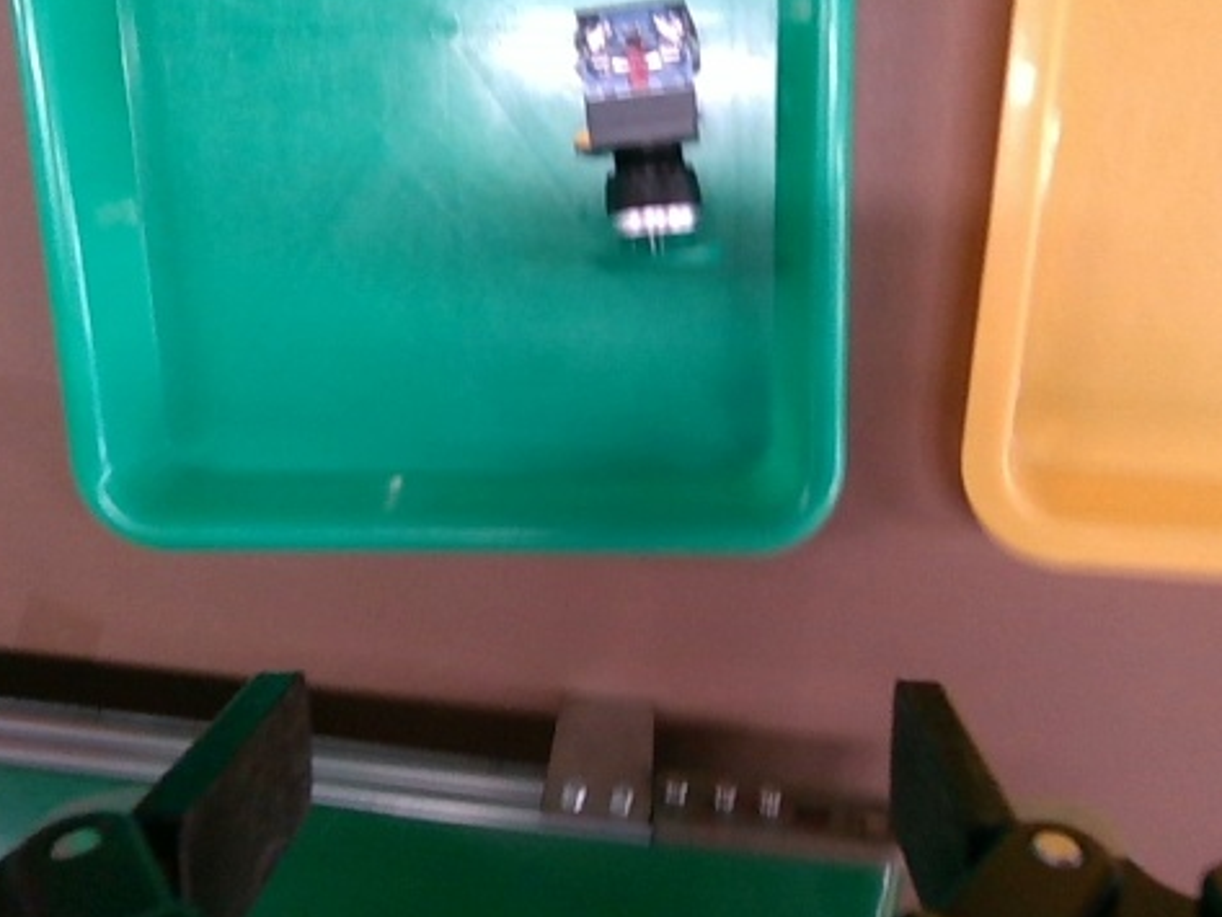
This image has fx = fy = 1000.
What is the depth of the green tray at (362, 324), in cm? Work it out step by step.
Real size ≈ 24.9 cm
Opposite edges: (32, 135), (846, 135)
Size in pixels = 846 - 32 = 814 px
Distance = focal length · real size / size in pixels = 1000 · 24.9 / 814 = 30.6 cm
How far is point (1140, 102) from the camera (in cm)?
31.4
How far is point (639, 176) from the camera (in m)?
0.30
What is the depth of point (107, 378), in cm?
32.8
